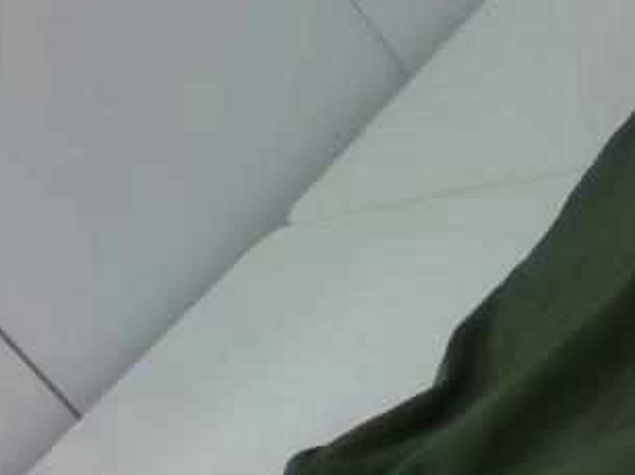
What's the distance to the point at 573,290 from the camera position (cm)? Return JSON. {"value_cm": 52.3}
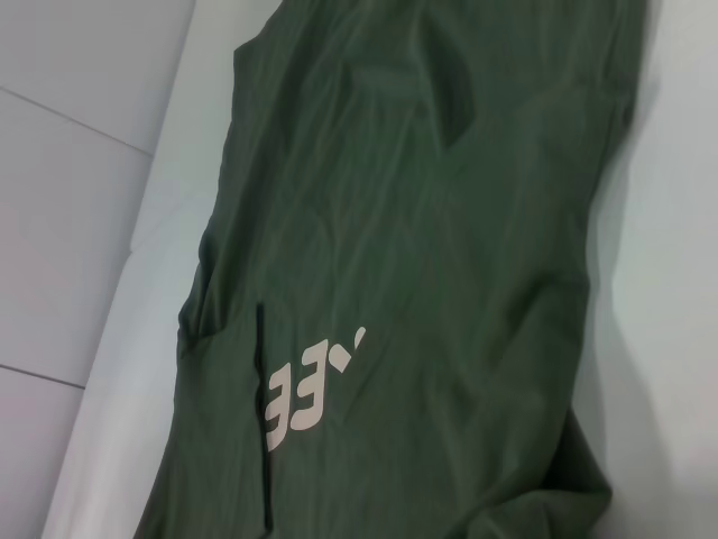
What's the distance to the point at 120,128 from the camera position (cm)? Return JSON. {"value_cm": 108.9}
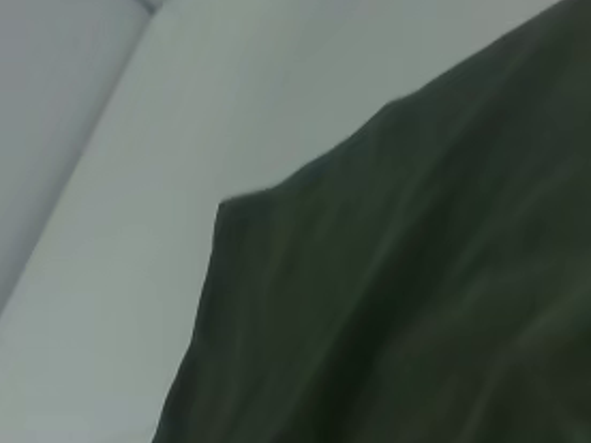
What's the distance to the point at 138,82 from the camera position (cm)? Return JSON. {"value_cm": 113.9}
